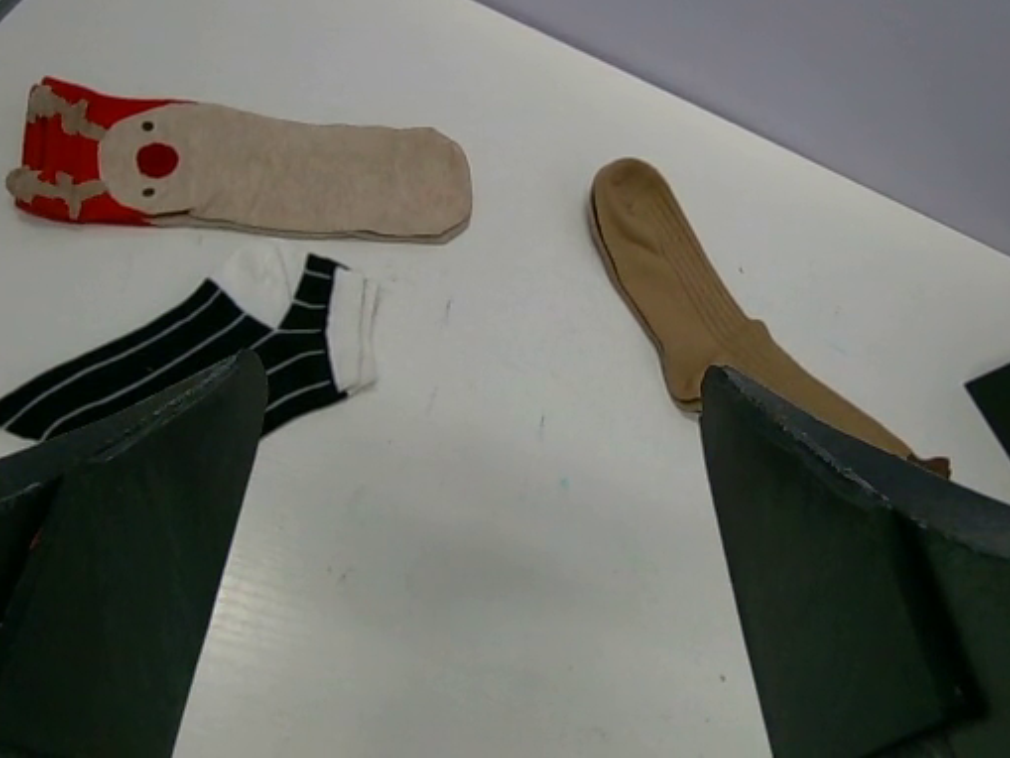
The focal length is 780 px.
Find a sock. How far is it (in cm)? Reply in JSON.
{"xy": [106, 157], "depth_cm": 41.2}
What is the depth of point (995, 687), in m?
0.060
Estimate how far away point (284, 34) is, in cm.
51.0
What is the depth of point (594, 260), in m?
0.510
